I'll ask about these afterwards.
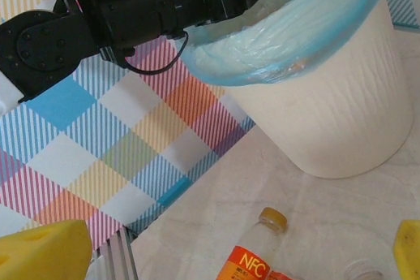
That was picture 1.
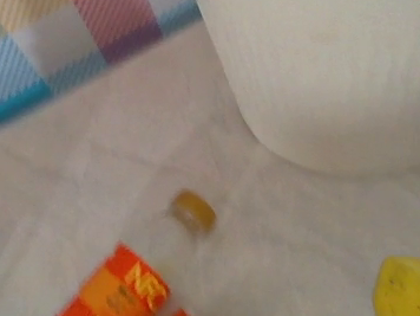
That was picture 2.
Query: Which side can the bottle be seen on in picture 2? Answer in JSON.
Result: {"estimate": "left"}
